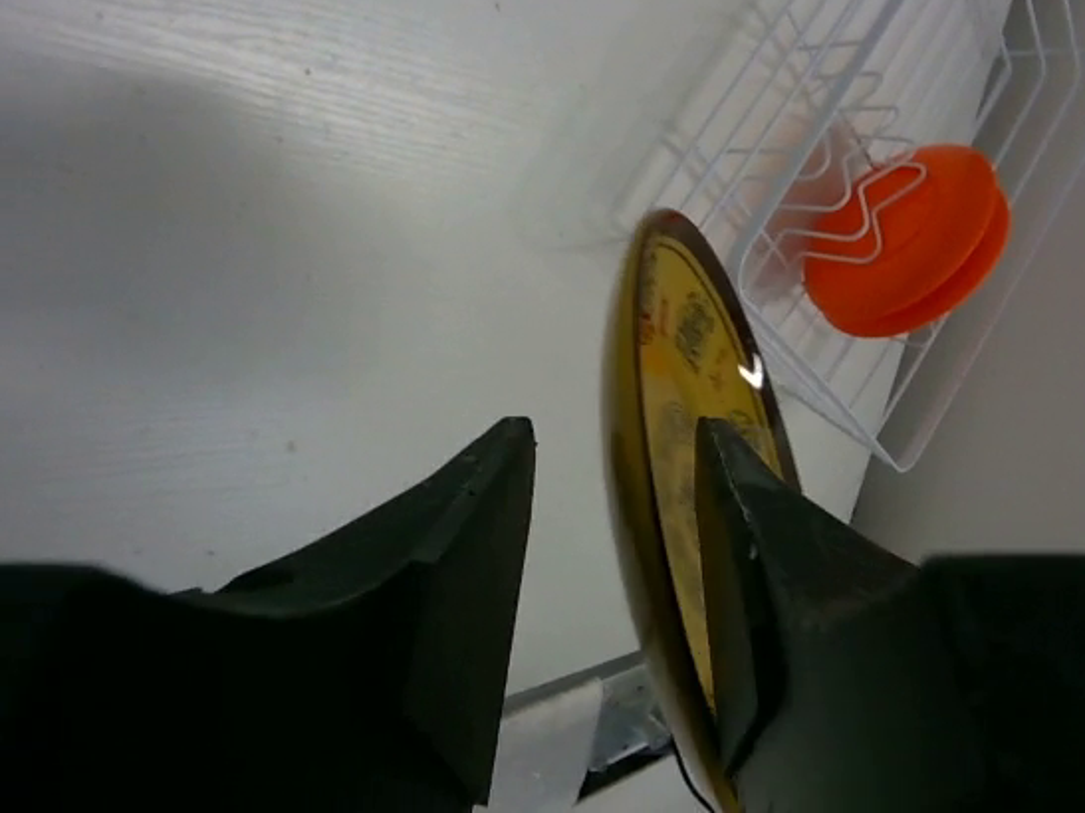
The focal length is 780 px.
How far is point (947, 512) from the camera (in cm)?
83.1
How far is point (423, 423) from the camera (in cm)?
42.7
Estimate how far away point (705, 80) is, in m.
0.484
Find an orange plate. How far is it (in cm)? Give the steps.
Pixel: (933, 229)
Endpoints: (819, 307), (985, 159)
Span in the image = sqrt((985 - 819)^2 + (307 - 159)^2) = 222 px
Real span ≈ 14.5 cm
Depth = focal length * real span / span in the image = 780 * 14.5 / 222 = 50.9 cm
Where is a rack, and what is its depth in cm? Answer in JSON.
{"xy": [945, 0], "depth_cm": 63.2}
